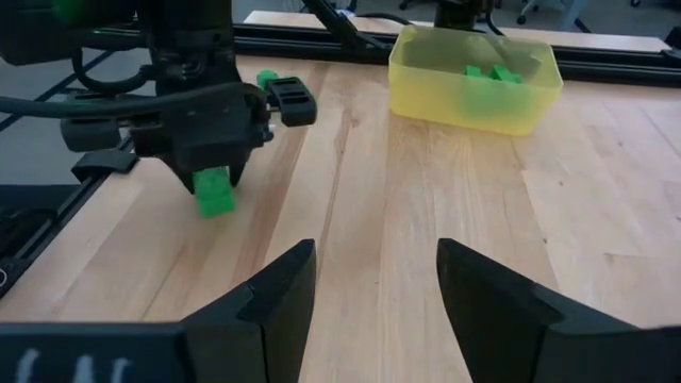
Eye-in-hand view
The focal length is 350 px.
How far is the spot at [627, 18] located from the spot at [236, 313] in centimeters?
approx 358.3 cm
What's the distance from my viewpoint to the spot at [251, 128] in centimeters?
It's 22.7 cm away.
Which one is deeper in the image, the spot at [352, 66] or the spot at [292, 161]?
The spot at [352, 66] lies farther out.
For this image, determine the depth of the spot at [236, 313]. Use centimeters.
Depth: 6.2 cm.
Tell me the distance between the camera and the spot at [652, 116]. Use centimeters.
I'd estimate 42.1 cm.
